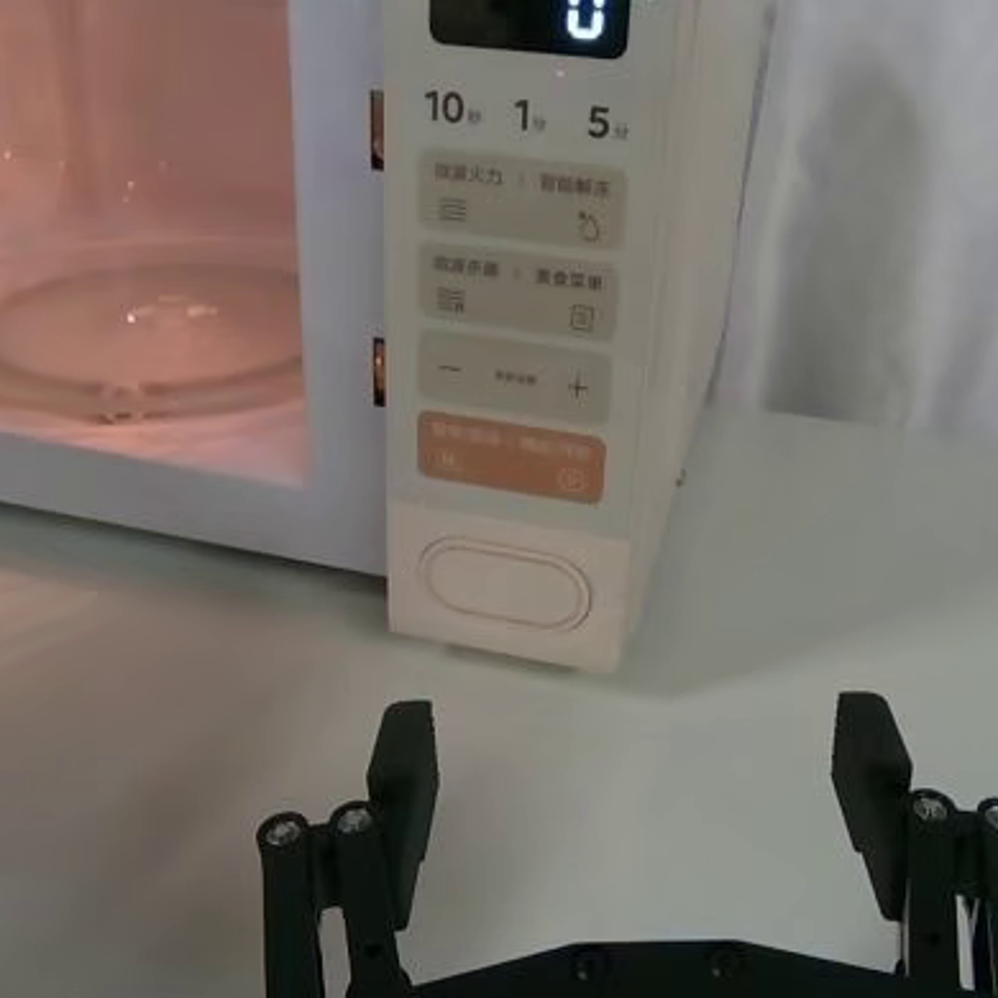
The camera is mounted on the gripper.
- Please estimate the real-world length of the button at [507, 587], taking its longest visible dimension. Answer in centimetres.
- 5.6 cm
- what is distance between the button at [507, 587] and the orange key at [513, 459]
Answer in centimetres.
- 4.7 cm
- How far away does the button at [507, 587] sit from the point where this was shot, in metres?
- 0.326 m
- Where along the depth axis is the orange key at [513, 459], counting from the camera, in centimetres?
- 30.6 cm
